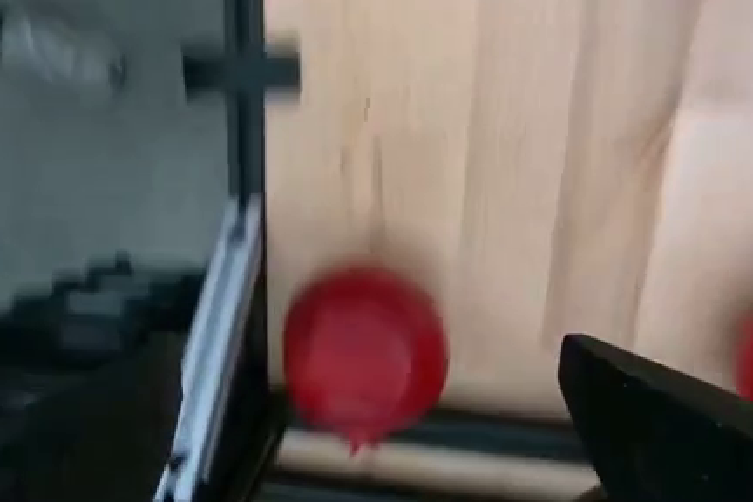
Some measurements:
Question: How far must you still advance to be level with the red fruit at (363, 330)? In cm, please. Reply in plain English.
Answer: Roughly 12 cm.

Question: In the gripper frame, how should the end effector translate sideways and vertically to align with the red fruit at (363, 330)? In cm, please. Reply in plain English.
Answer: Go 1 cm to the right and 6 cm down.

